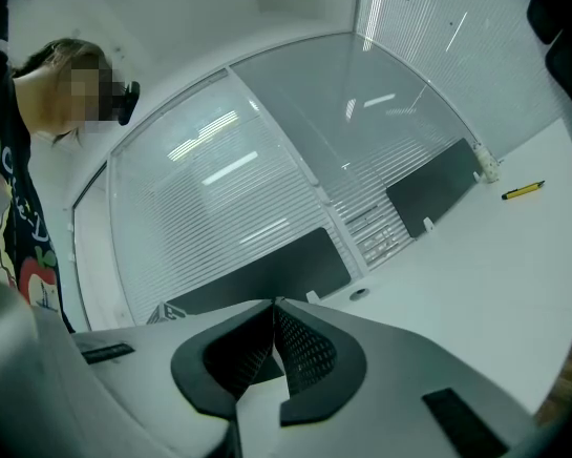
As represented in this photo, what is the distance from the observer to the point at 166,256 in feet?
2.138

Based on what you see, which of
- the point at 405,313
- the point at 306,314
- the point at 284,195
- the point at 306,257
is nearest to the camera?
the point at 306,314

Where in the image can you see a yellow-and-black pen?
[521,191]

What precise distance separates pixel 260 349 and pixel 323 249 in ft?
1.635

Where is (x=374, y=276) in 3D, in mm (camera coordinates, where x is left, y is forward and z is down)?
(-304, 505, 166)

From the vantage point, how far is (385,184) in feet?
1.950

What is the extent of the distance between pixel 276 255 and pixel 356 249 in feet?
0.982

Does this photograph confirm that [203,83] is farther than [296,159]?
Yes

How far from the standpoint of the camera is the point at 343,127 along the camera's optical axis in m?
0.645

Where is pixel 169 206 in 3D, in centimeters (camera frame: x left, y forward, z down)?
(59.9, 68.7, -11.1)

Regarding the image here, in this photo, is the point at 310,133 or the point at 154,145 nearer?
the point at 310,133

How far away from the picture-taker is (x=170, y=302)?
0.581 m

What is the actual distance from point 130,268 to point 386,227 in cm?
130.2

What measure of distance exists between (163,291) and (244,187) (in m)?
0.651

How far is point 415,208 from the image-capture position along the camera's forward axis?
1.807 feet

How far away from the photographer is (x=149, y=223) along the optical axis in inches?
26.97

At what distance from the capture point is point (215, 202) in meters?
0.667

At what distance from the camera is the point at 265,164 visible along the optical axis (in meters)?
0.668
